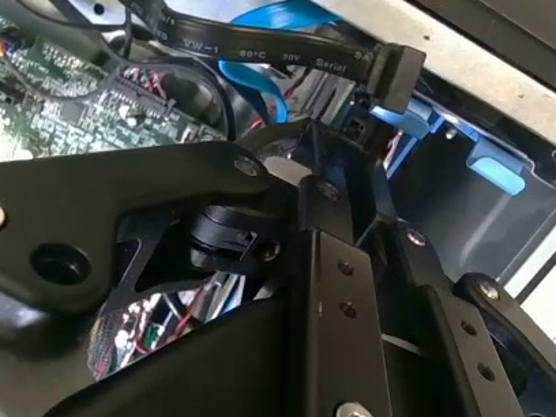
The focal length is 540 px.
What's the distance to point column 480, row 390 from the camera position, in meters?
0.078 meters.
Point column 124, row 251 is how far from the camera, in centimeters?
9.6 centimeters.
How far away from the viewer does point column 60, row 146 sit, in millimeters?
313 millimeters.
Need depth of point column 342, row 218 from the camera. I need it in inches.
4.5 inches.
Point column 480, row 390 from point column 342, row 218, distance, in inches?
1.8 inches.
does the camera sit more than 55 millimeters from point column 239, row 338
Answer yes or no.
Yes.
